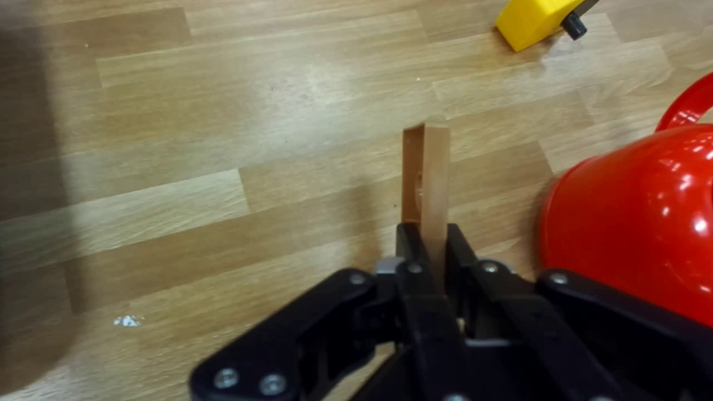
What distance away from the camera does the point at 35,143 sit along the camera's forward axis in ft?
0.70

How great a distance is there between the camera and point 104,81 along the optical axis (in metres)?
0.23

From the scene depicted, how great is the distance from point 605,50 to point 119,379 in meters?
0.37

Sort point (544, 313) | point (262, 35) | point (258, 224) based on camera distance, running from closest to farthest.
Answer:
point (544, 313)
point (258, 224)
point (262, 35)

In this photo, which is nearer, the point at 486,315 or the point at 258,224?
the point at 486,315

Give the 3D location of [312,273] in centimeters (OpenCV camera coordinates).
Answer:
(-2.4, 3.9, 22.1)

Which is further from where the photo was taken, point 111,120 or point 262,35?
point 262,35

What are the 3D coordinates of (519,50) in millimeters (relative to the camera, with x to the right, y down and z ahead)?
(111, -103, 278)

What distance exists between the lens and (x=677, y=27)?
0.32 meters

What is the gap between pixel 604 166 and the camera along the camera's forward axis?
219 mm

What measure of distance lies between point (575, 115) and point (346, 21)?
166 millimetres

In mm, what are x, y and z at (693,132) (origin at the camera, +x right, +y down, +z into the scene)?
(157, -33, 191)

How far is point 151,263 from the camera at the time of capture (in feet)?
0.68

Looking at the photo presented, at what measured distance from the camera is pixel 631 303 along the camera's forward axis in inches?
4.31

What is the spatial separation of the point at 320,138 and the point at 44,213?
0.483 ft

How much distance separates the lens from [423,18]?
0.28 m

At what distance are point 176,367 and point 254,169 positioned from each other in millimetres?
108

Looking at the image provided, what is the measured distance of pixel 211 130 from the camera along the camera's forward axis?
232 millimetres

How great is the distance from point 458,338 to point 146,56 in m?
0.24

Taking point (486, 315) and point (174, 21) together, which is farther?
point (174, 21)

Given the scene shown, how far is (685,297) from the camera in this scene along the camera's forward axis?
176 millimetres

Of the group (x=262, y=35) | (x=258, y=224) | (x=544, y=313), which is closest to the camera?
(x=544, y=313)

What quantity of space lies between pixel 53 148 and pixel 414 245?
19.7 cm
